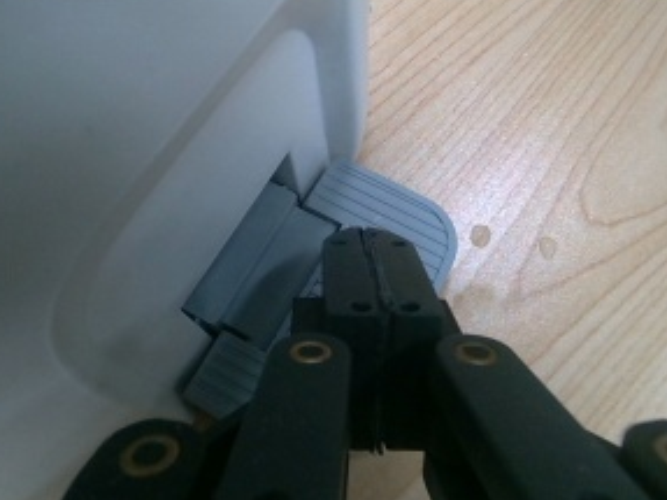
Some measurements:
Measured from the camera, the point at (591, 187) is 130 mm away.
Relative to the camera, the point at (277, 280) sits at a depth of 98 mm.
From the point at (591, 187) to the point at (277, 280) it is 86 mm.
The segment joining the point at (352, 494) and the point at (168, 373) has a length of 49 mm.
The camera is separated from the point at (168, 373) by 84 mm.
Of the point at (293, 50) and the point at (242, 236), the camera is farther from the point at (242, 236).
